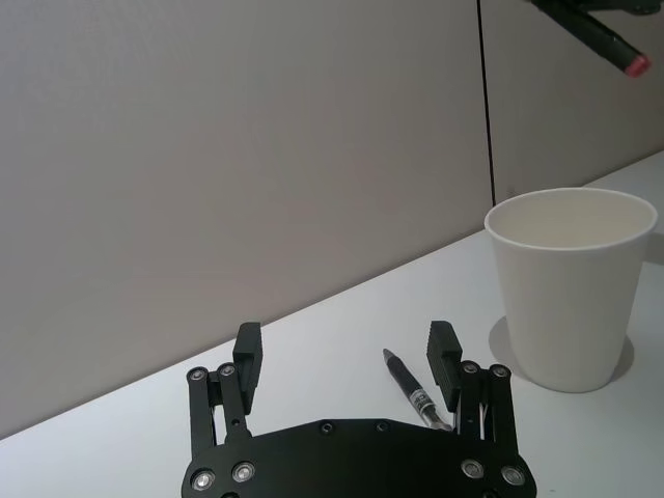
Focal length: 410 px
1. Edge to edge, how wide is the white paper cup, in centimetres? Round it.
I'd say 8 centimeters.
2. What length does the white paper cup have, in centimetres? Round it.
Estimated 13 centimeters.
